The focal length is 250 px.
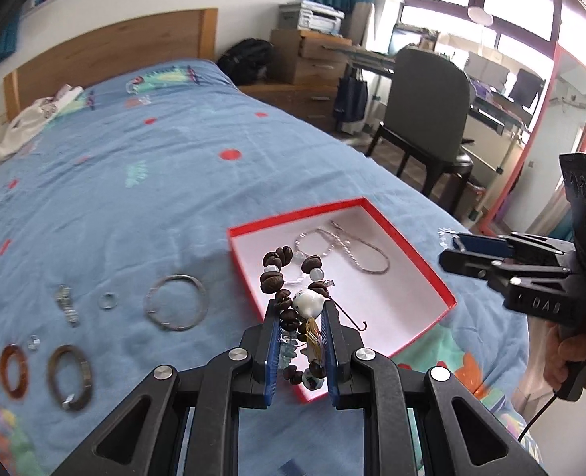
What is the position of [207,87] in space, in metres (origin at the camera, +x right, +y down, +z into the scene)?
(-0.410, -0.717, 0.963)

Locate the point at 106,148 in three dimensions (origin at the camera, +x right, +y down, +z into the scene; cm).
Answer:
(-49.3, -23.9, 47.7)

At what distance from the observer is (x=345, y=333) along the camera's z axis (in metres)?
0.091

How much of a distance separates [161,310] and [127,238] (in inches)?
5.16

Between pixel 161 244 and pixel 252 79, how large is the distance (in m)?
1.529

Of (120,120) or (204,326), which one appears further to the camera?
(120,120)

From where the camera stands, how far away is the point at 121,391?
161mm

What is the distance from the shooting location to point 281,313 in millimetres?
105

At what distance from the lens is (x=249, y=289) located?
24.1 cm

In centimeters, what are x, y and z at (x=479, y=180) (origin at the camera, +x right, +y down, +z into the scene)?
(115.5, -36.6, 118.1)

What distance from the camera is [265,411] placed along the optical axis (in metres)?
0.179

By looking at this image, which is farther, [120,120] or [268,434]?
[120,120]

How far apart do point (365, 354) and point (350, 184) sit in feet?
1.290

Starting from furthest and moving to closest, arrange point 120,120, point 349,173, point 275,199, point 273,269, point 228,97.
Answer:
point 228,97
point 120,120
point 349,173
point 275,199
point 273,269

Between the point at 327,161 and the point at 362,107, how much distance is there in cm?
143.6

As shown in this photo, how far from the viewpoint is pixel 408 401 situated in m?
0.059

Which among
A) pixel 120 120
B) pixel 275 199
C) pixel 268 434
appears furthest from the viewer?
pixel 120 120

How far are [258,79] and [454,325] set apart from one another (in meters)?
1.824

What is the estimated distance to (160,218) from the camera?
32.5cm

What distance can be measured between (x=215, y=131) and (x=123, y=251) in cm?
41.5

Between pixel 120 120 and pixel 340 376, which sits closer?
pixel 340 376

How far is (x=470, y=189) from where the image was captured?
1139 millimetres

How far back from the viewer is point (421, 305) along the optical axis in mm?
273
